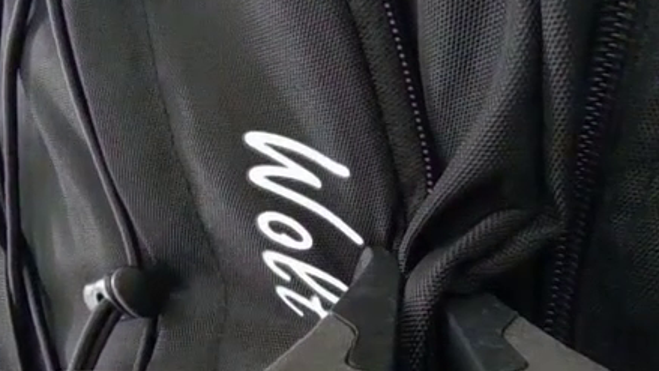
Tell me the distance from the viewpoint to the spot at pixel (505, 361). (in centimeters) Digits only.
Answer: 5.9
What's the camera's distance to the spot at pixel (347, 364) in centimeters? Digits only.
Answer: 5.9
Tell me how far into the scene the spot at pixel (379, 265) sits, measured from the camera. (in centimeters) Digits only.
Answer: 9.6
